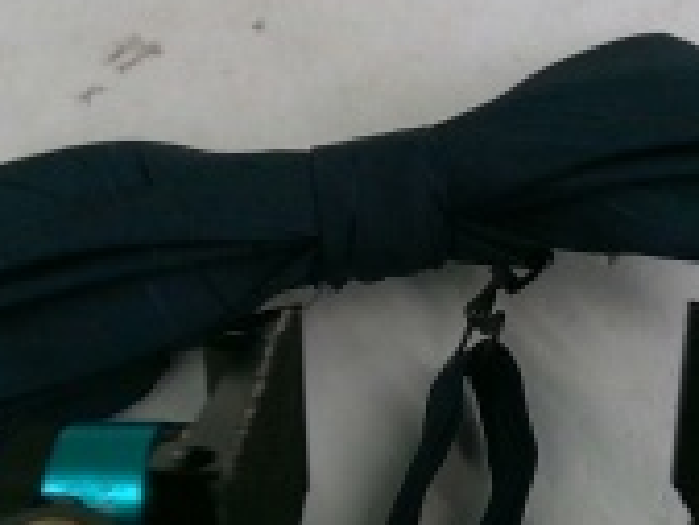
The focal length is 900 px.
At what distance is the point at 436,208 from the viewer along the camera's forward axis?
0.116 metres

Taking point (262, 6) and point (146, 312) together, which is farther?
point (262, 6)

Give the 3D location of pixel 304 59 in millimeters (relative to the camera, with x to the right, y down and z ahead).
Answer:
(-7, -33, 152)

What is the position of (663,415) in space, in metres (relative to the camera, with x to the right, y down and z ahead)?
(0.045, 0.022, 0.125)

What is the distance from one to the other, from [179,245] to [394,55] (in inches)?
2.47

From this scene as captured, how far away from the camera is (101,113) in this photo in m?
0.149

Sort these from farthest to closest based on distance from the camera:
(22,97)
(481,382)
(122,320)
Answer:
(22,97), (481,382), (122,320)

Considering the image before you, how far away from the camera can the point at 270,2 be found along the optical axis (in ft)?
0.516

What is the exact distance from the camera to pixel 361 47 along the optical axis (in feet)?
0.501

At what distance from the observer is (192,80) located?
151mm

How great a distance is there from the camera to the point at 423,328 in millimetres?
132

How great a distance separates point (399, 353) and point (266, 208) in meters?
0.033

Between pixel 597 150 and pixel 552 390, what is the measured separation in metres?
0.036

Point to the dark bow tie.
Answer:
(370, 208)

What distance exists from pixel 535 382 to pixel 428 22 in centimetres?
6.5

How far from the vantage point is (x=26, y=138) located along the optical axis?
14.7 centimetres

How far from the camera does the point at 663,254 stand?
0.111 metres

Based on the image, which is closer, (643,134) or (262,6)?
(643,134)
